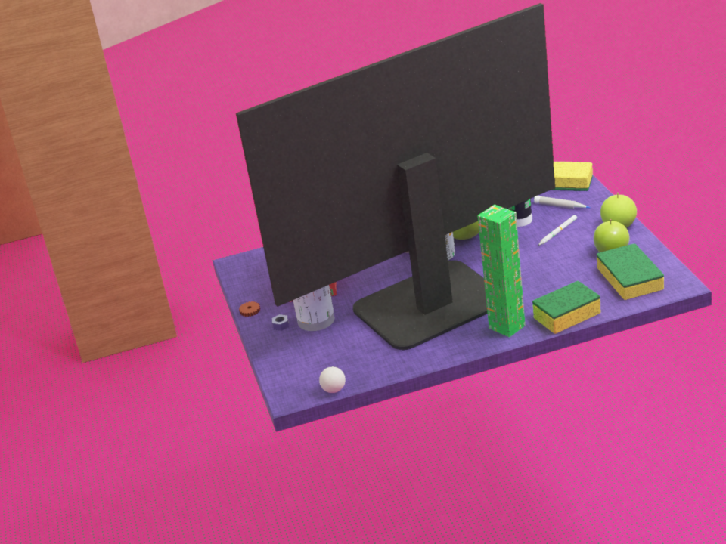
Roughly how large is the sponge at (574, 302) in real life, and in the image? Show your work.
True span ≈ 10.3 cm
Opposite edges: (537, 320), (596, 293)
Span in pixels = sqrt((596 - 537)^2 + (320 - 293)^2) = 65 px
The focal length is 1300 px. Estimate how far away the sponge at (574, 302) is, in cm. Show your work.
Depth = focal length * true span / span in pixels = 1300 * 10.3 / 65 = 206.0 cm
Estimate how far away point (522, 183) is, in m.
2.151
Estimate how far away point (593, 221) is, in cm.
232.0
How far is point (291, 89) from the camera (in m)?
4.904
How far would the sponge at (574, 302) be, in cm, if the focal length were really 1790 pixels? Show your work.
Depth = focal length * true span / span in pixels = 1790 * 10.3 / 65 = 283.6 cm
